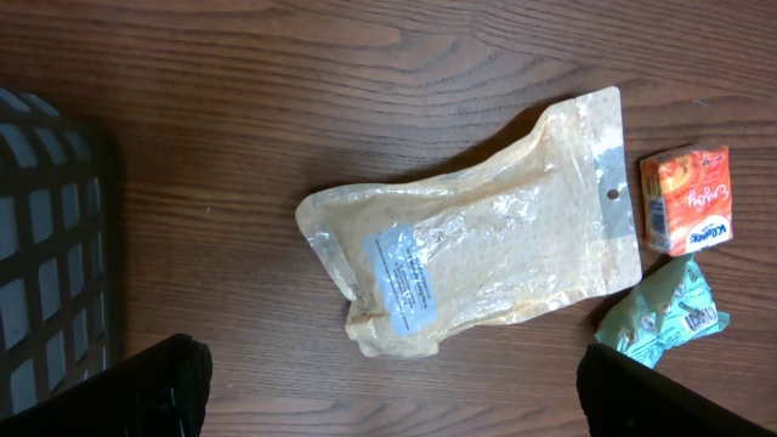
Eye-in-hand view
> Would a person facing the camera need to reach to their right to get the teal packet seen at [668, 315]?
no
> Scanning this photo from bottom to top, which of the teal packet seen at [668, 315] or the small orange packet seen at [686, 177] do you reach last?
the small orange packet
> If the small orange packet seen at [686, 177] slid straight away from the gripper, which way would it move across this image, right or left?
right
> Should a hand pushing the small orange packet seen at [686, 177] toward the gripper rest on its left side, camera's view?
no
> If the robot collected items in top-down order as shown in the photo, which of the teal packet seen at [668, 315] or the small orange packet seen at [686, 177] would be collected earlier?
the small orange packet
